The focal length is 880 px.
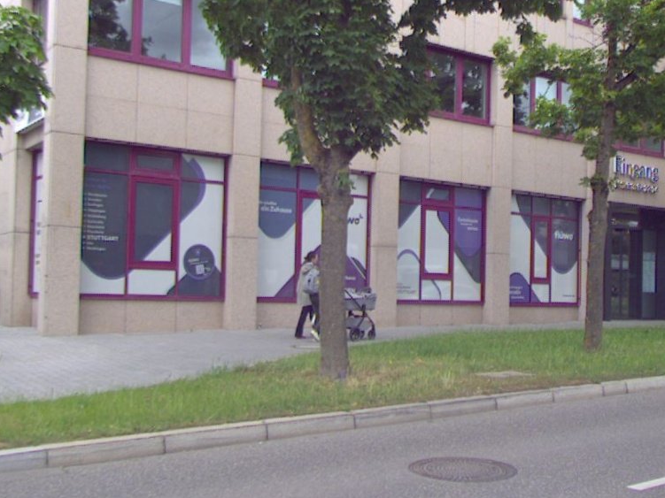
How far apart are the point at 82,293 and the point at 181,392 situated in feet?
27.3

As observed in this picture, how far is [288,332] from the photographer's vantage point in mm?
18118

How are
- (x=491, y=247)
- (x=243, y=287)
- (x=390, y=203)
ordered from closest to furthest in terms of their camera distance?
(x=243, y=287)
(x=390, y=203)
(x=491, y=247)

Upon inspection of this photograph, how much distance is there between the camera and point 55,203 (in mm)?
16584

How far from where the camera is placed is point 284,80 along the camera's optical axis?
1264 centimetres

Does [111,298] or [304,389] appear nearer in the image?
[304,389]

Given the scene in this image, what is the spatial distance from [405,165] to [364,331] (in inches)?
215

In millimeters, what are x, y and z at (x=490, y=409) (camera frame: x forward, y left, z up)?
(9557, -1742, -1705)

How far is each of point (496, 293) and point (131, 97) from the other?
10.4 metres

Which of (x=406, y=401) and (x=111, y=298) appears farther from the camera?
(x=111, y=298)

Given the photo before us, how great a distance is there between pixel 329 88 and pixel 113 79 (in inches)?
304

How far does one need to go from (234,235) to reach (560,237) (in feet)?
33.8

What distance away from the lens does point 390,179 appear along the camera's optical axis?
20785mm

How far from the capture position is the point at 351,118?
10.8 m

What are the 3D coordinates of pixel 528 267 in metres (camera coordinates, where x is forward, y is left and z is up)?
(23.75, -5.36, -0.49)

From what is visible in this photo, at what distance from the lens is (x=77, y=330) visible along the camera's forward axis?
16.9 meters

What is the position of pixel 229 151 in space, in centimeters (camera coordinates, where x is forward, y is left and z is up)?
(1866, 213, 196)

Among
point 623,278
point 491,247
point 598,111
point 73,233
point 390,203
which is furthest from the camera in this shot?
point 623,278

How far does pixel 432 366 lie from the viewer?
11314 millimetres

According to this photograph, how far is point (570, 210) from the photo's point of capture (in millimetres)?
24776

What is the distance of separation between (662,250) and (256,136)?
14.6m

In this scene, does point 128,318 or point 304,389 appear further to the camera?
point 128,318

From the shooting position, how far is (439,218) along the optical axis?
72.7ft
